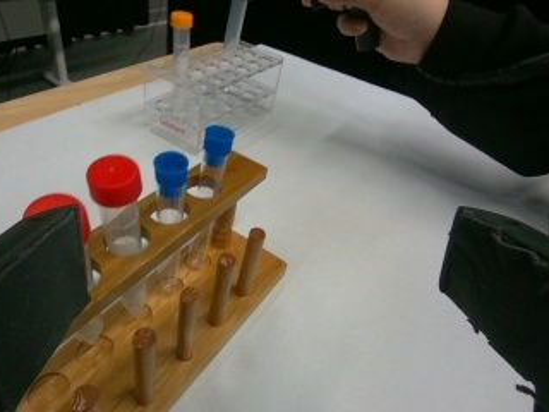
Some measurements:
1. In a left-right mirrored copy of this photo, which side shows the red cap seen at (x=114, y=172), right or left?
right
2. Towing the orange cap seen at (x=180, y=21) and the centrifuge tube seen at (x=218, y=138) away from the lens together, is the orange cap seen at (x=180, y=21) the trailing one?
no
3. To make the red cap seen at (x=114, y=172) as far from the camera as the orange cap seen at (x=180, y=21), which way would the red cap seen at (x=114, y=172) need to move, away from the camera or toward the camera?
away from the camera
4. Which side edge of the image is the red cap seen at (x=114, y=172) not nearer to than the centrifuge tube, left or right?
right
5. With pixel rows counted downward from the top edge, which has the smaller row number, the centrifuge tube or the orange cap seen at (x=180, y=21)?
the orange cap
